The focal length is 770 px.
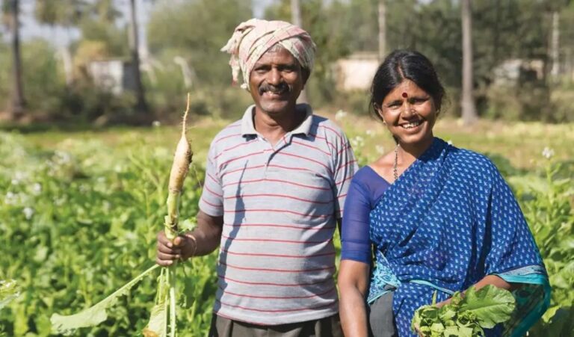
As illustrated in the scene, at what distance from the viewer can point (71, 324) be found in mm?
2215

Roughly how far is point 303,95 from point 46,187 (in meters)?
5.11

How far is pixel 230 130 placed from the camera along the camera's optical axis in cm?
240

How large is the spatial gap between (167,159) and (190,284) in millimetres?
2640

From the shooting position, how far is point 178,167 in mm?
2062

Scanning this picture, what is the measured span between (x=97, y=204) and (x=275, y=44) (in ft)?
9.60

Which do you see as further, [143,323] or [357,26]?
[357,26]

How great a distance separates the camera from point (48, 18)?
58094 millimetres

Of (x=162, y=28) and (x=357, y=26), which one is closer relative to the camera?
(x=162, y=28)

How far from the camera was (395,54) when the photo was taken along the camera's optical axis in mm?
2004

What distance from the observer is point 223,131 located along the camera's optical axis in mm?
2422

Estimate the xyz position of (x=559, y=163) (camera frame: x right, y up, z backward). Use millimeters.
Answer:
(1329, 26, -3752)

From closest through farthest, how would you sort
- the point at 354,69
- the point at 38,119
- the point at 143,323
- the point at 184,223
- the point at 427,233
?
1. the point at 427,233
2. the point at 184,223
3. the point at 143,323
4. the point at 38,119
5. the point at 354,69

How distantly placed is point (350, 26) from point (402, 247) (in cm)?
4275

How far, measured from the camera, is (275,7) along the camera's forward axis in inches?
858

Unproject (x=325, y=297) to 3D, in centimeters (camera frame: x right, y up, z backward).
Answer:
(12, -39, -234)

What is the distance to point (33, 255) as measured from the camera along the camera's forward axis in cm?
429

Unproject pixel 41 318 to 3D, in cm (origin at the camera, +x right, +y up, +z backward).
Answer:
(-102, -63, -321)

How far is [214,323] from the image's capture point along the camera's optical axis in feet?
7.93

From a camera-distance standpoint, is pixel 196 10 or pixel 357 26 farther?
pixel 357 26

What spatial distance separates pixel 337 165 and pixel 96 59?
3230 centimetres

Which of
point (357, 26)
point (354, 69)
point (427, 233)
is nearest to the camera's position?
point (427, 233)

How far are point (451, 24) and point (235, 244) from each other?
20821 mm
